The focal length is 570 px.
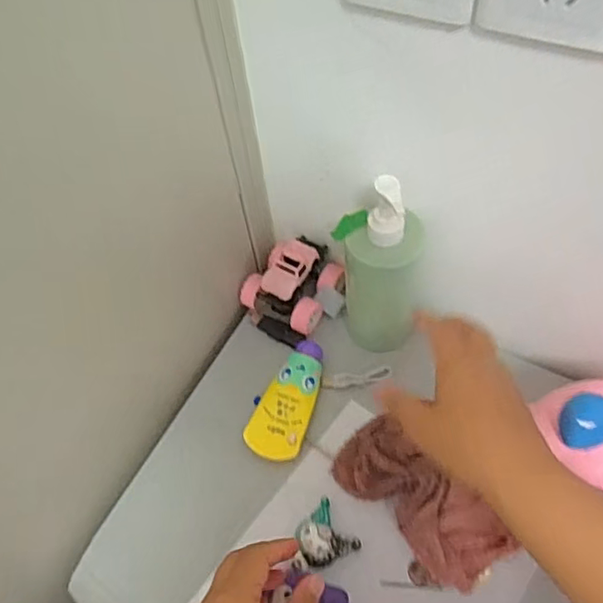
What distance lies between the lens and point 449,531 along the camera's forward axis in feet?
1.462

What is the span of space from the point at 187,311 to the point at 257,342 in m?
0.081

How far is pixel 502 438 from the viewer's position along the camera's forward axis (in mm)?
313

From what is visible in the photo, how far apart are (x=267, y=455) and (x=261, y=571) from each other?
0.152m

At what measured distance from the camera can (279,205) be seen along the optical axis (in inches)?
24.31

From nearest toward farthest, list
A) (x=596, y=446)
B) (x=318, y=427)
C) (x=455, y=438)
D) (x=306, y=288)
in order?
(x=455, y=438)
(x=596, y=446)
(x=318, y=427)
(x=306, y=288)

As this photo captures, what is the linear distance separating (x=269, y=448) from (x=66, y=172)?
30.2 centimetres

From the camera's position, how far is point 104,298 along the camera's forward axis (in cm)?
50.4

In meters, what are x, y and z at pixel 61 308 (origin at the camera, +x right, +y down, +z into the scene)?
(-0.199, 0.006, 0.475)

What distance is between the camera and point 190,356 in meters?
0.571

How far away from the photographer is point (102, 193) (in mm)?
507

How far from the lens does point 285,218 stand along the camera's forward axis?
2.033 ft

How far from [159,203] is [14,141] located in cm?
13.3

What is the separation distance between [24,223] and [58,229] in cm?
2.7

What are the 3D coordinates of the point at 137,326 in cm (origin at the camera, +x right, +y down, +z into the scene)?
(-15.1, 2.3, 52.5)

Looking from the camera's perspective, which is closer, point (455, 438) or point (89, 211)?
point (455, 438)

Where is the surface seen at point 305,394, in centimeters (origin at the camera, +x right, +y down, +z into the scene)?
(0.4, 8.9, 54.4)

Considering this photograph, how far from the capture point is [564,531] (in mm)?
282

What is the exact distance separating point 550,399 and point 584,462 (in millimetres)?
51

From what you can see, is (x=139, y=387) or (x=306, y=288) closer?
(x=139, y=387)

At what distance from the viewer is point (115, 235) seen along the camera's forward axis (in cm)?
51.6

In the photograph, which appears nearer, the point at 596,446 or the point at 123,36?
the point at 596,446

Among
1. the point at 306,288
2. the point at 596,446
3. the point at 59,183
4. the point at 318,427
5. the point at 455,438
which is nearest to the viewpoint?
the point at 455,438
